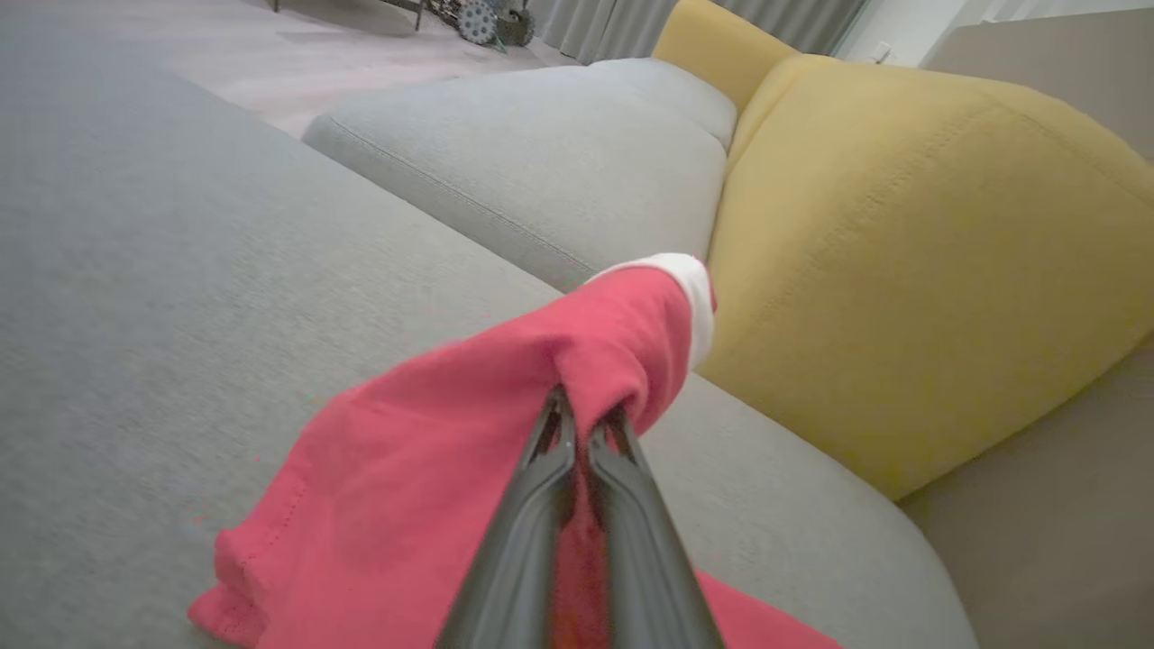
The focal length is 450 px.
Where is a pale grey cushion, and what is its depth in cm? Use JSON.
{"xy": [563, 169], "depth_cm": 62.2}
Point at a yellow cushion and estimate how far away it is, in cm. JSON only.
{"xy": [931, 253], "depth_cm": 37.0}
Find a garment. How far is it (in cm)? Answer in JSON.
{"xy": [343, 562], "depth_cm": 12.2}
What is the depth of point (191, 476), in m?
0.180
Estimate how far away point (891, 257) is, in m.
0.383
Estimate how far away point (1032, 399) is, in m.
0.406
